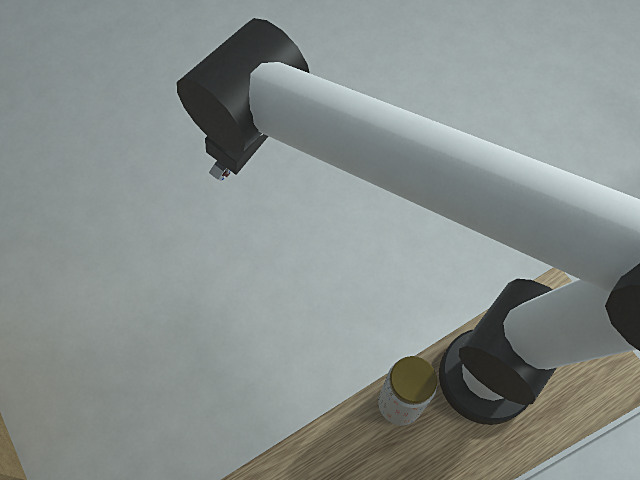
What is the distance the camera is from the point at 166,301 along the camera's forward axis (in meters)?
1.855

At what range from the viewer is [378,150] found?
619 millimetres

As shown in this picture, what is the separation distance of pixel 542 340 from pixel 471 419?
30.1 centimetres

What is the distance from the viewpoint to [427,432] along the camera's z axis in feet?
3.098

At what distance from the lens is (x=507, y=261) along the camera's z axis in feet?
6.297

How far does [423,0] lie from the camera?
7.871ft

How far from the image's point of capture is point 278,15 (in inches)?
92.92

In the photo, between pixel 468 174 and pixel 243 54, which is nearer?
pixel 468 174

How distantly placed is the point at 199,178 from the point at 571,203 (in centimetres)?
163.5

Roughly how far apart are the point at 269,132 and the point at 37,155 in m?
1.627

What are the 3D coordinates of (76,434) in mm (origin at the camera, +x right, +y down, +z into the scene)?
(-647, 517, 1687)

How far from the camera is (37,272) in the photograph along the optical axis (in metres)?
1.893

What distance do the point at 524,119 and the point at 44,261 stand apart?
1.613 m

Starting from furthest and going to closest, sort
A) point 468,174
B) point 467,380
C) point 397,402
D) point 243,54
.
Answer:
1. point 467,380
2. point 397,402
3. point 243,54
4. point 468,174

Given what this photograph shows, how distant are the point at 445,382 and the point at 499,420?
0.092 meters

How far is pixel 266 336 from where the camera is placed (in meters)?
1.810

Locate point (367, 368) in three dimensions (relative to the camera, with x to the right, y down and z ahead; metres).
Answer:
(0.132, 0.358, 1.771)

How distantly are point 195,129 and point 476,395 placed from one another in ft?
4.870

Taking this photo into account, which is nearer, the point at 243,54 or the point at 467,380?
the point at 243,54

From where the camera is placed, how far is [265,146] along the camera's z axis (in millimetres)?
2100

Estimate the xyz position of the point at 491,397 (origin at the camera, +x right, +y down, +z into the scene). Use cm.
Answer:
(24.8, 22.8, 91.9)

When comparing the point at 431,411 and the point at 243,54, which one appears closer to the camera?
the point at 243,54

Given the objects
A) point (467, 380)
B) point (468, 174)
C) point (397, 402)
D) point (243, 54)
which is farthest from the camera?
point (467, 380)
